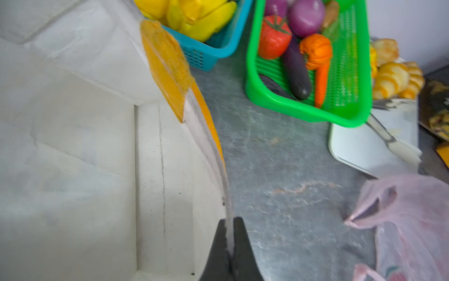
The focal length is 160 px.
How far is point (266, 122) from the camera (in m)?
0.356
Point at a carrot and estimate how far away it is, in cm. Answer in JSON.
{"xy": [321, 72], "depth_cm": 37.7}
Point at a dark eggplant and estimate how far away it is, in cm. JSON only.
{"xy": [292, 59], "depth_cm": 33.9}
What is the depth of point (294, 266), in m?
0.310
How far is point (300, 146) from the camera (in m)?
0.364
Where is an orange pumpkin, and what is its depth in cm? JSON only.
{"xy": [315, 46], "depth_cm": 33.7}
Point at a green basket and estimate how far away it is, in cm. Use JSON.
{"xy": [345, 109], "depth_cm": 32.7}
